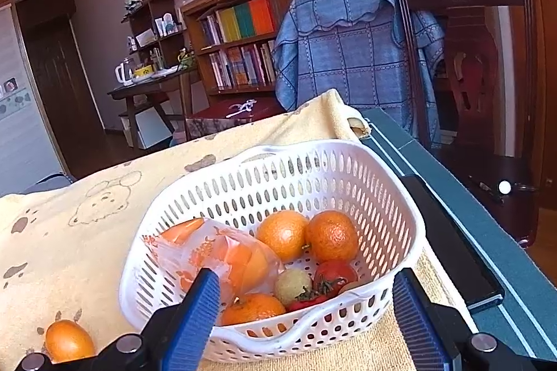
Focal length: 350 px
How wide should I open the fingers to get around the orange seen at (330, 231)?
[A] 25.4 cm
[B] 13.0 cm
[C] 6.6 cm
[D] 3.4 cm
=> D
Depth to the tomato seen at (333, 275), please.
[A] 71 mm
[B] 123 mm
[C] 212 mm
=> C
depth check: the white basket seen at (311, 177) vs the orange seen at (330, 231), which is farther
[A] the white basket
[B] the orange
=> A
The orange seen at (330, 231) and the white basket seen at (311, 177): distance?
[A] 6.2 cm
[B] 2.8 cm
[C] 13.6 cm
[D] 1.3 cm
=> A
